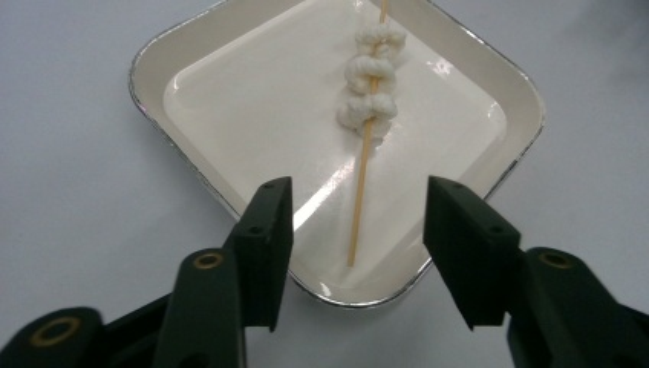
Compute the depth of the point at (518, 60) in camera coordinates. 0.196 metres.
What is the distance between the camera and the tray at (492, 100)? It's roughly 0.177 metres from the lens.
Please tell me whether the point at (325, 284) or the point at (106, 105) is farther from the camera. The point at (106, 105) sits farther back.
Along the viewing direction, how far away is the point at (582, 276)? The depth is 0.061 metres.
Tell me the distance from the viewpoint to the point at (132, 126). I'd say 0.150 metres.
